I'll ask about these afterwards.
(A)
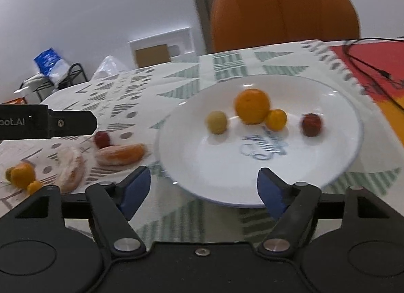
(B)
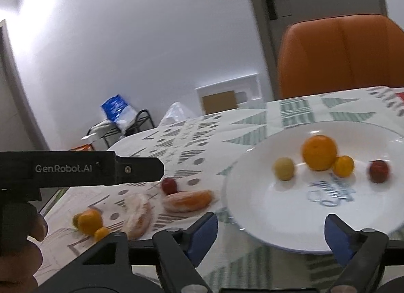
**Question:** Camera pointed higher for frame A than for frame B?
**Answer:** no

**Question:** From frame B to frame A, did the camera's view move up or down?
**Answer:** down

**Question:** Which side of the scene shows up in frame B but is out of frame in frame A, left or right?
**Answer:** left

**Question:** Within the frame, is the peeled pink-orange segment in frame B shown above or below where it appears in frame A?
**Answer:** below

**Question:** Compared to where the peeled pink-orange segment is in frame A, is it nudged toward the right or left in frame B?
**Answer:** right

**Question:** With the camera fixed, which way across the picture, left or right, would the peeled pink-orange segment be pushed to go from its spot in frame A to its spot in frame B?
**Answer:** right

